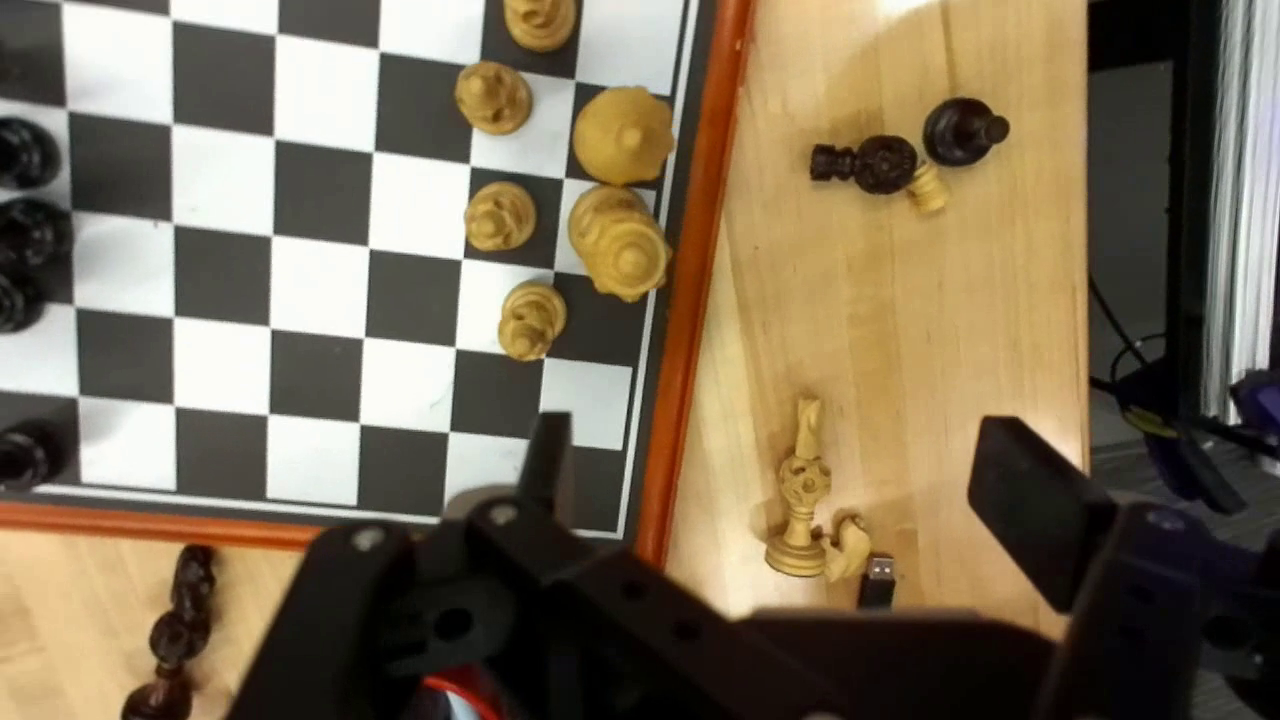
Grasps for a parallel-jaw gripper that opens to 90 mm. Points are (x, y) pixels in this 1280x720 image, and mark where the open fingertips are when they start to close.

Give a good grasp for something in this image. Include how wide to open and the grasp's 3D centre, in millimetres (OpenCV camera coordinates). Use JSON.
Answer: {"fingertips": [[562, 285], [684, 215]], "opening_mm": 50, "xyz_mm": [-7, -39, 264]}

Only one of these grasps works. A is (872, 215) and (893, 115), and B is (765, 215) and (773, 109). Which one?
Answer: A

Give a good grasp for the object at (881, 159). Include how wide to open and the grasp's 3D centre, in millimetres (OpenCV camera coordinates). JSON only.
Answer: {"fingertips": [[850, 217], [859, 111]], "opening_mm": 47, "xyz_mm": [98, -89, 336]}

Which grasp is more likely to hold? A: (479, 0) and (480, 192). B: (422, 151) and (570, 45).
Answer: A

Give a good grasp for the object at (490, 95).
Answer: [[453, 125], [533, 65]]

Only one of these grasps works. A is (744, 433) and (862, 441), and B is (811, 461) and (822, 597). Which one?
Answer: A

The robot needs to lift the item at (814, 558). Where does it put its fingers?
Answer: [[753, 481], [838, 485]]

